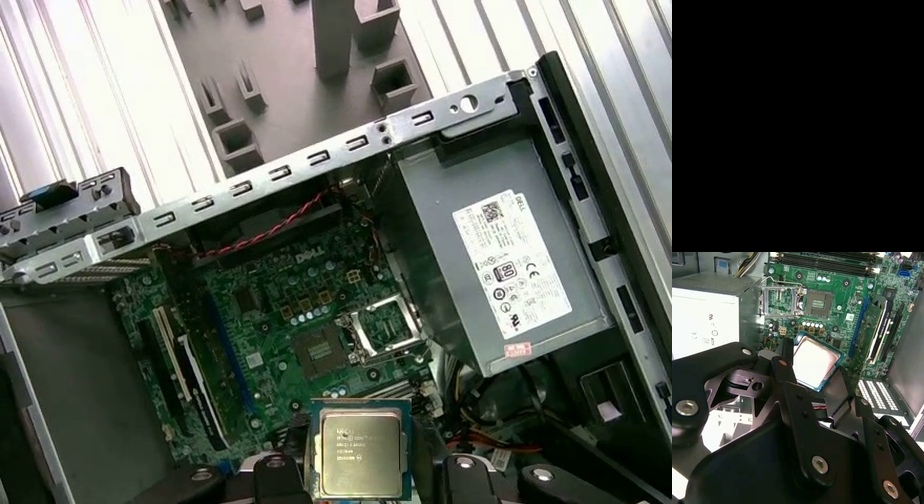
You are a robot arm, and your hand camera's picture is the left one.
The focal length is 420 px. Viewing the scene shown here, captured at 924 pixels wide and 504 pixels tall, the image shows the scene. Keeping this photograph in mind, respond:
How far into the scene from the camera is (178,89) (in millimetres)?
394

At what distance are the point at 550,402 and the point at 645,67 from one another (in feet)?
1.10

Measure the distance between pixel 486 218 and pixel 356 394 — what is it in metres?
0.20

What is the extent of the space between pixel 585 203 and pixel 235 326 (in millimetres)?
286

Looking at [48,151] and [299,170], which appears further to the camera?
[48,151]

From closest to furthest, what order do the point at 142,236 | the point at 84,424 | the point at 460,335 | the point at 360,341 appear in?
the point at 142,236 < the point at 460,335 < the point at 84,424 < the point at 360,341

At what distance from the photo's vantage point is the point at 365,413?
0.15 meters

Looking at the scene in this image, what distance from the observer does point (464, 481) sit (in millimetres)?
97

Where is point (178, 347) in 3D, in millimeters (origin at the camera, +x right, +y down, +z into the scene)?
(-117, 66, 305)

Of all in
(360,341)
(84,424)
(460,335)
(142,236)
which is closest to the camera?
(142,236)

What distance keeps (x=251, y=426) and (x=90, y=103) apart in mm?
338

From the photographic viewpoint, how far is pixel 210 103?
1.217 feet

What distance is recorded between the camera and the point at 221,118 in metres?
0.38

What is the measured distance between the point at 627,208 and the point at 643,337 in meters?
0.07

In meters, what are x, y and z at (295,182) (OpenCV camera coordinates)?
(-0.022, -0.040, 0.220)

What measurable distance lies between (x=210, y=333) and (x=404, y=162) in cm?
21.2

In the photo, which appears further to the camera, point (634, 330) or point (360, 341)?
point (360, 341)

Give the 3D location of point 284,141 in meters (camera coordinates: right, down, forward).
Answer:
(-0.049, -0.109, 0.390)

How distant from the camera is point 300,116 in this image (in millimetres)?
391

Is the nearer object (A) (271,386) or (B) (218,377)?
(B) (218,377)

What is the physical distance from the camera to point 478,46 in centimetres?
40.0

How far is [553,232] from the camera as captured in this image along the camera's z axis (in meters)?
0.23

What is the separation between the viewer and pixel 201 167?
392 millimetres
